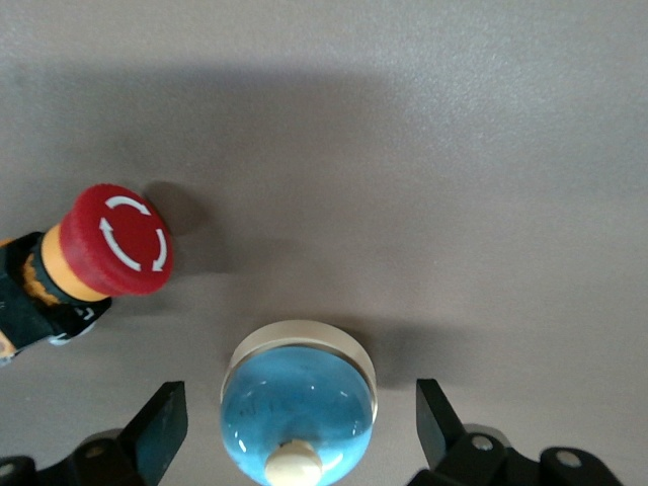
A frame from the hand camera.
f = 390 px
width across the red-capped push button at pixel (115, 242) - 3.6 cm
